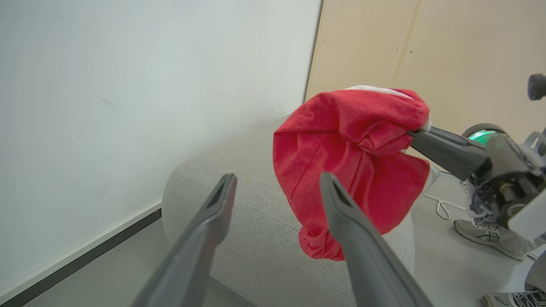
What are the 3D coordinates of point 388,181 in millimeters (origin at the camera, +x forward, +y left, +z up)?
(187, -105, -16)

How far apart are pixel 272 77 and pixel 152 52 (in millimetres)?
689

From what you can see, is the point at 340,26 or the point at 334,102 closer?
the point at 334,102

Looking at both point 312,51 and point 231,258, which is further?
point 312,51

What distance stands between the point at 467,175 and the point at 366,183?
7.9 cm

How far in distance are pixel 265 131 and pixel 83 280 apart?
658mm

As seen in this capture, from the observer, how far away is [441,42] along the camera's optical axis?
1.132 meters

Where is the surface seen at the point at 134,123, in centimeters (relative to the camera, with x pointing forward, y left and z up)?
(57.9, 39.4, 11.3)

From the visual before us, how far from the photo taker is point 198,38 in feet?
2.175

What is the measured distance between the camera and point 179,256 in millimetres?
64

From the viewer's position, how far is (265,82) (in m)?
1.104

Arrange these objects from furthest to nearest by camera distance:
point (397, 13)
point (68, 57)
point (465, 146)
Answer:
point (397, 13)
point (68, 57)
point (465, 146)

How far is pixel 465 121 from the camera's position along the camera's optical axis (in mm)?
1232

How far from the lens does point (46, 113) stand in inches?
15.86

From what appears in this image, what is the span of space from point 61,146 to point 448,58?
5.727ft

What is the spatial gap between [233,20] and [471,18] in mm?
1270

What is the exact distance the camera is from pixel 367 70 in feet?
4.365

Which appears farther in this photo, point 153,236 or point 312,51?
point 312,51

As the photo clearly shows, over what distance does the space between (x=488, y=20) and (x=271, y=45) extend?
3.821 feet

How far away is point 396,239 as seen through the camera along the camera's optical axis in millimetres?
365

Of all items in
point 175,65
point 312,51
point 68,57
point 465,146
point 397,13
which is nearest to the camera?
point 465,146

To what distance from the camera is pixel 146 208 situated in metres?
0.705

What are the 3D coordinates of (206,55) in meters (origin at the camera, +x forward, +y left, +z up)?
(0.714, 0.234, 0.379)
